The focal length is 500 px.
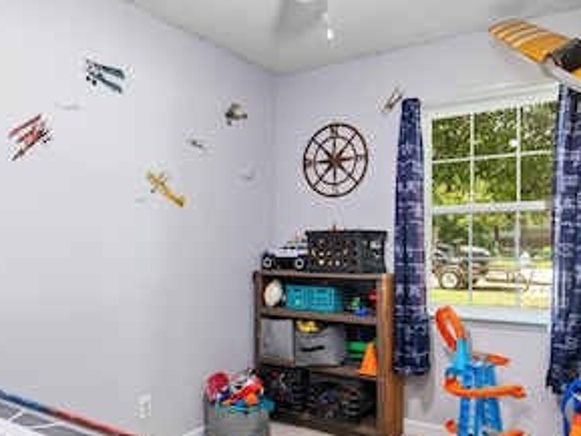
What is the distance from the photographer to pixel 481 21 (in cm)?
292

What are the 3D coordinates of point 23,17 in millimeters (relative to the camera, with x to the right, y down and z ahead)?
(-1196, -890, 2305)

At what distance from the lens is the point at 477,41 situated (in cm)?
307

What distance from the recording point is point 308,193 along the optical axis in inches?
144

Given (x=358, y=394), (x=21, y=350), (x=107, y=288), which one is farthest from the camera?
(x=358, y=394)

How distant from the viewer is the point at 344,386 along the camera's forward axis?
315 centimetres

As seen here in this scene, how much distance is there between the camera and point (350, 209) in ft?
11.4

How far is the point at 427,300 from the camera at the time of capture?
3066 mm

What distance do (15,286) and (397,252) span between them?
82.7 inches

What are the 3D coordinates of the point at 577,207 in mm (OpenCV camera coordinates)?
(1520, -44, 2607)

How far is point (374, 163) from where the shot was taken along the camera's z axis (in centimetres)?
337

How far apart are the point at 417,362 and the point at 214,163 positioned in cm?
179

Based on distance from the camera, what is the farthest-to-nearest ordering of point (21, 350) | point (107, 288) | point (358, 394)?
point (358, 394) → point (107, 288) → point (21, 350)

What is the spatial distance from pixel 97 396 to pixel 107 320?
38 centimetres

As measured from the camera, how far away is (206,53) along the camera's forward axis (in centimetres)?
326

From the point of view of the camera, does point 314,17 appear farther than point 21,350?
Yes

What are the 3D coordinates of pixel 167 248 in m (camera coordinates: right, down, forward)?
(-0.72, 0.19, 2.92)

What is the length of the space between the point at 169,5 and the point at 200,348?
2.00m

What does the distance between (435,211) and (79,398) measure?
7.85 ft

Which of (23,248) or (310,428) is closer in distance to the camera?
(23,248)

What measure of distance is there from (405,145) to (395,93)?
16.2 inches

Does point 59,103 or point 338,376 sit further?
point 338,376

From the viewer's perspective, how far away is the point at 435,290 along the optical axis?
3.32 metres
